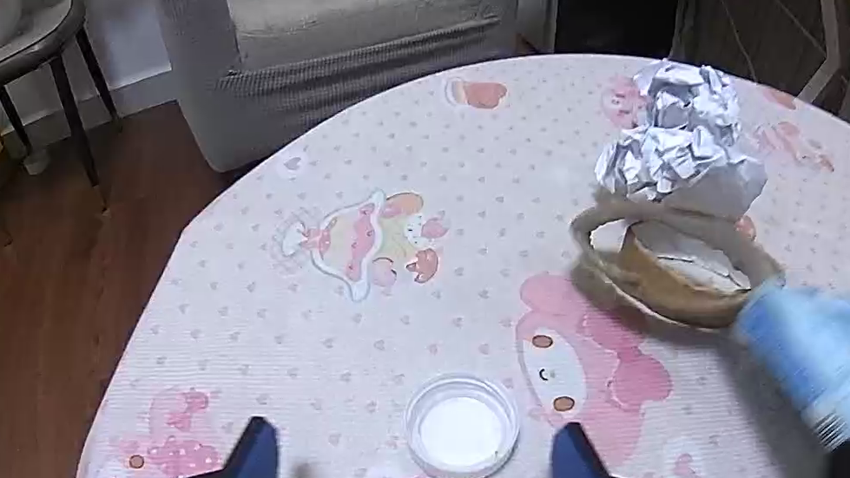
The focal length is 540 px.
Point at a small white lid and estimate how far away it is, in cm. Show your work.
Location: (461, 429)
Endpoints: (406, 434), (518, 423)
Apparent span = √((518 − 406)² + (434 − 423)²) = 113 px
Real span ≈ 3.2 cm
Distance from the camera = focal length × real span / apparent span = 540 × 3.2 / 113 = 15.3 cm
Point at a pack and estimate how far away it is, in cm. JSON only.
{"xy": [840, 368], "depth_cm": 10.0}
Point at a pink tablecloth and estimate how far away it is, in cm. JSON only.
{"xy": [327, 289], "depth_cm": 18.4}
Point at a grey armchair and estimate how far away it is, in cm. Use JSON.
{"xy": [327, 3], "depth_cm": 84.2}
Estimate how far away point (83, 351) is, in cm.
81.5
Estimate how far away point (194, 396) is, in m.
0.16
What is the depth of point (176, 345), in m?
0.17
